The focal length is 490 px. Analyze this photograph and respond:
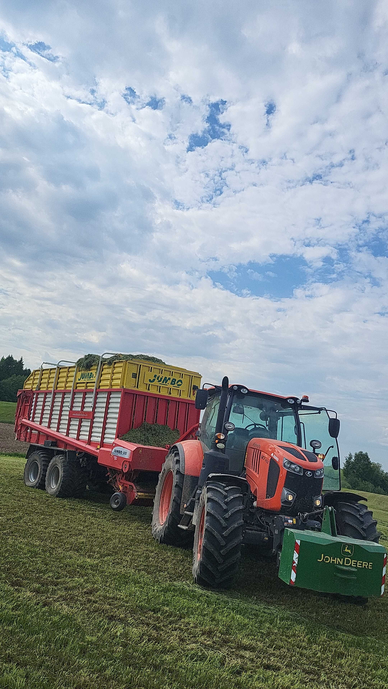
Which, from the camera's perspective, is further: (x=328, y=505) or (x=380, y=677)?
(x=328, y=505)

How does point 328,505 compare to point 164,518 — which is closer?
point 328,505

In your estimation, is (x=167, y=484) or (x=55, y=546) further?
(x=167, y=484)

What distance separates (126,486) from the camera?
895cm

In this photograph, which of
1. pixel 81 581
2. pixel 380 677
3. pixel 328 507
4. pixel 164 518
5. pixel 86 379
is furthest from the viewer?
pixel 86 379

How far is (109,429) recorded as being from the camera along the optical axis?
968 cm

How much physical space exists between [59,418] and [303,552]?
27.8 ft

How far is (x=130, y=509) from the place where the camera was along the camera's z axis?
10.2 metres

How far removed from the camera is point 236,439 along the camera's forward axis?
6551 millimetres

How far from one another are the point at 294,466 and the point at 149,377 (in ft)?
15.9

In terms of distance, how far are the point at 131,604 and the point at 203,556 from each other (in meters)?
1.00

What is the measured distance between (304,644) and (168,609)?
1.22 metres

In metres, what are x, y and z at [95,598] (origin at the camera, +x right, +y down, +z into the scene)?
(-0.91, 2.34, 4.49)

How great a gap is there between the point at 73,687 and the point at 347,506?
13.1 feet

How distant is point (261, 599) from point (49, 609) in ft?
7.65

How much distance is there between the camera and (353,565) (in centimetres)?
483

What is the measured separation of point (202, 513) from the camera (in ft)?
18.9

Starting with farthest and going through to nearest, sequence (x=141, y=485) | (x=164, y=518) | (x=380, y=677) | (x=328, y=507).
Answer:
1. (x=141, y=485)
2. (x=164, y=518)
3. (x=328, y=507)
4. (x=380, y=677)

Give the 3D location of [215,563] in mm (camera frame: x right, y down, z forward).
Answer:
(230, 2328, 5176)

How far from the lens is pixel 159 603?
456 cm

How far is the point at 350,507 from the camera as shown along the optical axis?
6016mm

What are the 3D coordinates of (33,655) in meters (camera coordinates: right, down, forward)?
(-1.09, 2.11, 3.30)

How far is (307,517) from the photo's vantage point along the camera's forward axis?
563 centimetres
